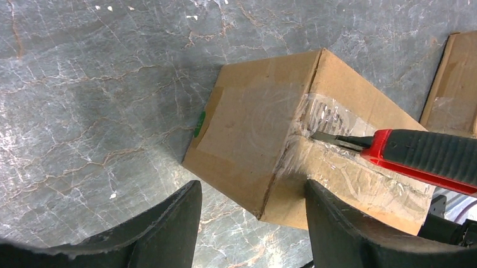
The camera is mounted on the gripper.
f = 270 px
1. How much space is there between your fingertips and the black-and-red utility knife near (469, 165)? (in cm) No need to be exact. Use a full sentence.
The separation between the fingertips and the black-and-red utility knife near (469, 165) measures 10 cm.
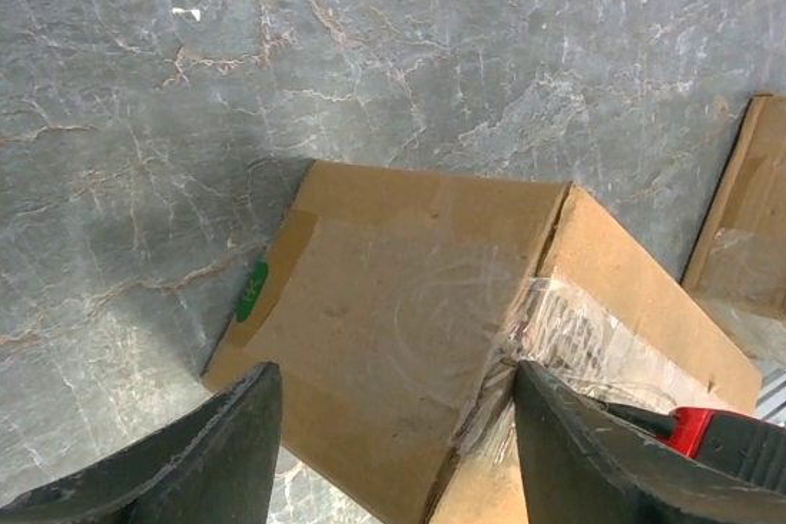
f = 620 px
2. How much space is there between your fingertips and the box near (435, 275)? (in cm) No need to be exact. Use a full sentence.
The separation between the fingertips and the box near (435, 275) measures 3 cm.
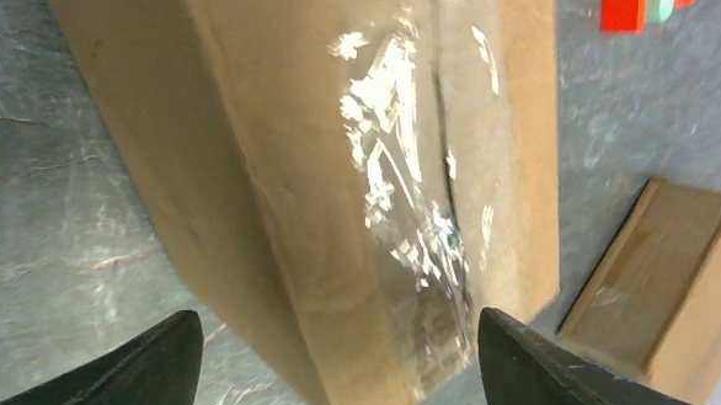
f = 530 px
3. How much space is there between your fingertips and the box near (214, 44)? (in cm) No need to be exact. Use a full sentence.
The separation between the fingertips and the box near (214, 44) measures 8 cm.
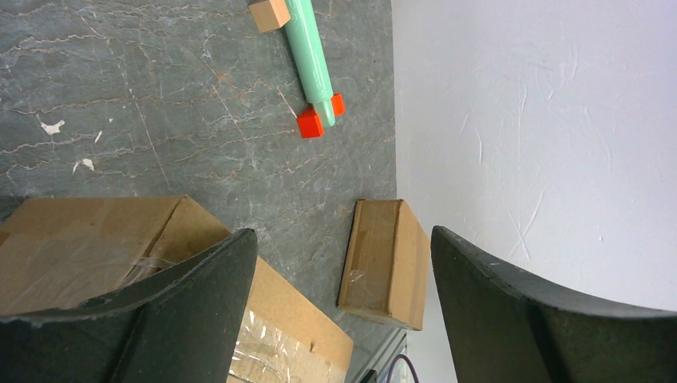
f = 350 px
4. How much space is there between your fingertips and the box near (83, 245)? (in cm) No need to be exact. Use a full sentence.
The separation between the fingertips and the box near (83, 245) measures 10 cm.
